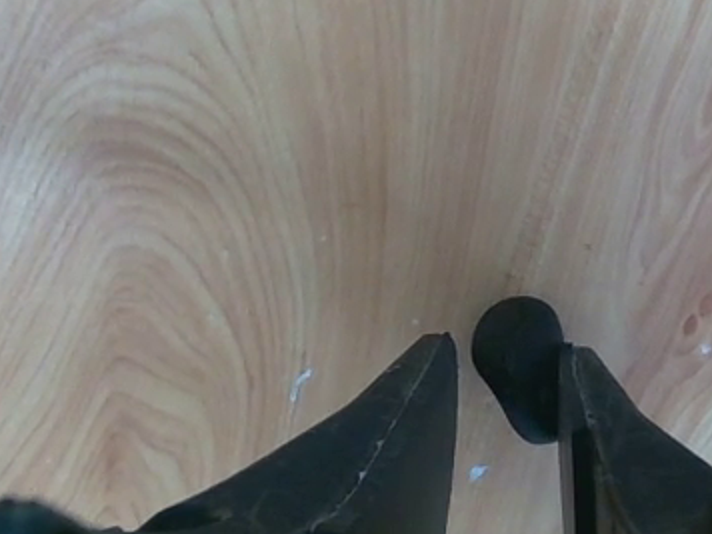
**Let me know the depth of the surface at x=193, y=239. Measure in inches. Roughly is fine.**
6 inches.

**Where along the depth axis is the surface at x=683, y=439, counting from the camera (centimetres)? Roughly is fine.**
17 centimetres.

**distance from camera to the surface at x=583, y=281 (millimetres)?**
154 millimetres.

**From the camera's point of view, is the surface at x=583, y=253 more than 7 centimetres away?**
Yes.

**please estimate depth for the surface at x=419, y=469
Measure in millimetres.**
112 millimetres.

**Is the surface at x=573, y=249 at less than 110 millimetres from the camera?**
No.

